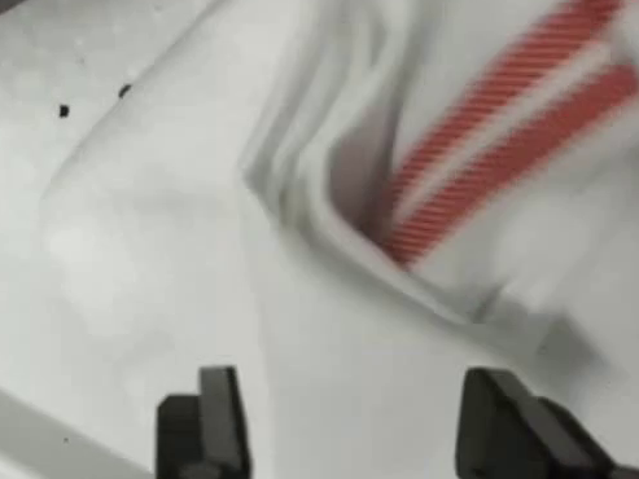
> Give me the range from the camera to the spot at (363, 417).
A) 28 cm
B) 10 cm
C) 17 cm
A
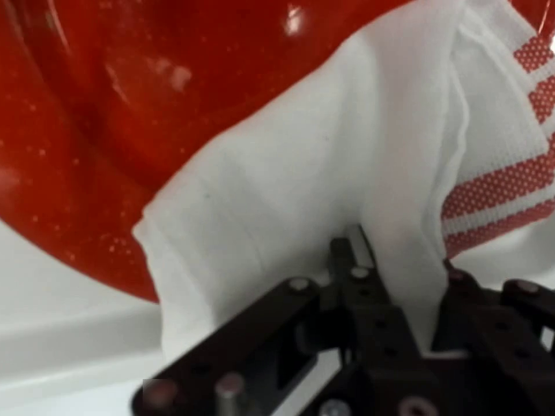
> Give me the range from the camera to the spot at (530, 79).
A) 14 cm
B) 27 cm
A
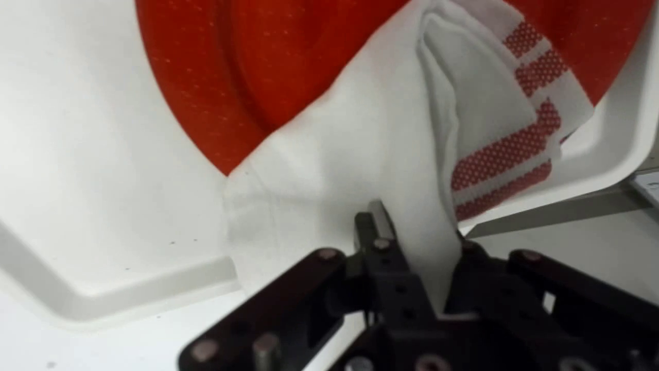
> Give me the range from the camera to the spot at (512, 112).
A) 4 cm
B) 8 cm
C) 15 cm
C
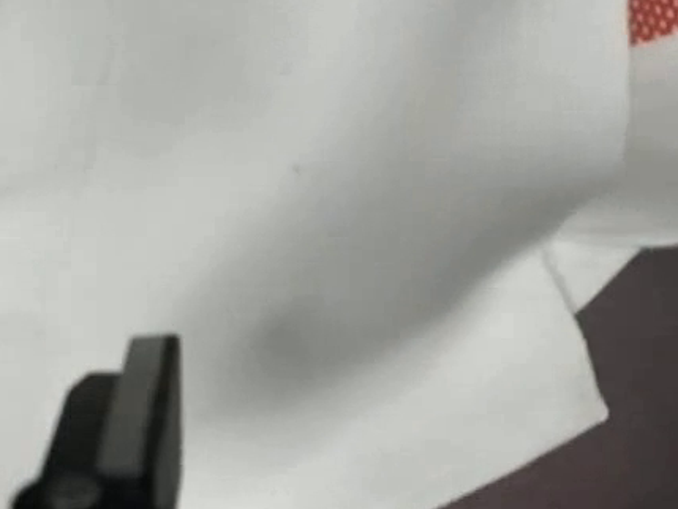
> Give me the range from the camera to the spot at (114, 211).
A) 23 cm
B) 11 cm
A
